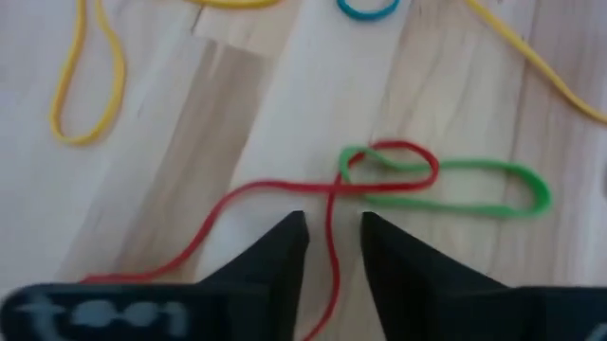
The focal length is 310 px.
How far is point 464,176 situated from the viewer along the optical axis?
86mm

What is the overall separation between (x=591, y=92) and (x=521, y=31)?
1.10 inches

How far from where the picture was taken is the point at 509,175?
8.6 cm

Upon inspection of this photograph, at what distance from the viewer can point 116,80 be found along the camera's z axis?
0.283 ft

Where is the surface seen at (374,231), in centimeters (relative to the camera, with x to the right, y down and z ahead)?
(1.6, 1.4, 7.3)

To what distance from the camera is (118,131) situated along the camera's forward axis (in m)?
0.085

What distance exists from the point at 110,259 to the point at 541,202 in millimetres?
119

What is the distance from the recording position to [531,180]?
0.086 m

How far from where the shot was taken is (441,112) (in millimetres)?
89

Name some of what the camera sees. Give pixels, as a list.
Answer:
- green band [493, 189]
- red band [394, 151]

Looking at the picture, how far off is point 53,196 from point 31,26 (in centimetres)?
4.9

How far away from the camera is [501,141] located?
88 millimetres

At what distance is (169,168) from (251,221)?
27 mm

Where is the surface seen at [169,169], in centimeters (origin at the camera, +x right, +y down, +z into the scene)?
(-3.8, -0.1, 8.5)

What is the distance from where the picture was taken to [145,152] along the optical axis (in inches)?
3.34
